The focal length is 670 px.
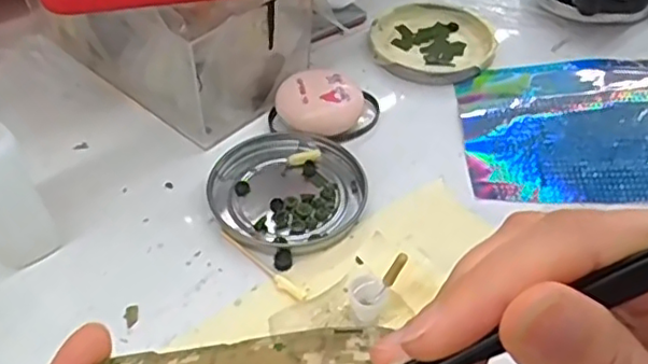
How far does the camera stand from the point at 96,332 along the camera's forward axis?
0.681ft

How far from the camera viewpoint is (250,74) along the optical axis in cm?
37.5

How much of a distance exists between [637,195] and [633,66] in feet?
0.34

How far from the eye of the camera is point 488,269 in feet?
0.48

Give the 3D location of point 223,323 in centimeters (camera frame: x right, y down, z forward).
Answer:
(-4.4, 6.2, 29.2)

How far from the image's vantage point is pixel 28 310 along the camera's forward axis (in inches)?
11.56

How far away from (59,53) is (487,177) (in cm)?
27.8

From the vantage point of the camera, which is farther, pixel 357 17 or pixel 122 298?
pixel 357 17

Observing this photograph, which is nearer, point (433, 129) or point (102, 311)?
point (102, 311)

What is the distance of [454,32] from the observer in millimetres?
456

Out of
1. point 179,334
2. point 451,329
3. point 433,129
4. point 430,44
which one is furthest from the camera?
point 430,44

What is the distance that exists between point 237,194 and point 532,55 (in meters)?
0.23

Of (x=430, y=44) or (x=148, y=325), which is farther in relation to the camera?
(x=430, y=44)

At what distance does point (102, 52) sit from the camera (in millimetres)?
403

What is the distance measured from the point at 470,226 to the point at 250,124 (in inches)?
5.38

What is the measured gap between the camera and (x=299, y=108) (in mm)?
365

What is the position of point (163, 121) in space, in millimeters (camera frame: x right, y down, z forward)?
(-93, -35, 382)

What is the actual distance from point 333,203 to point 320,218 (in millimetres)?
12

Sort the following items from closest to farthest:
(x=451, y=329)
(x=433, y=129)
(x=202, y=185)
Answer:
(x=451, y=329)
(x=202, y=185)
(x=433, y=129)

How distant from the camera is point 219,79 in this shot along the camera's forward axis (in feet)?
1.17

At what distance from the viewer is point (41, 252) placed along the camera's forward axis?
0.993 ft

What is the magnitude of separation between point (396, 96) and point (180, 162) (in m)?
0.14

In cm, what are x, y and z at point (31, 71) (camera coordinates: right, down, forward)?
(-18.3, -6.9, 41.8)
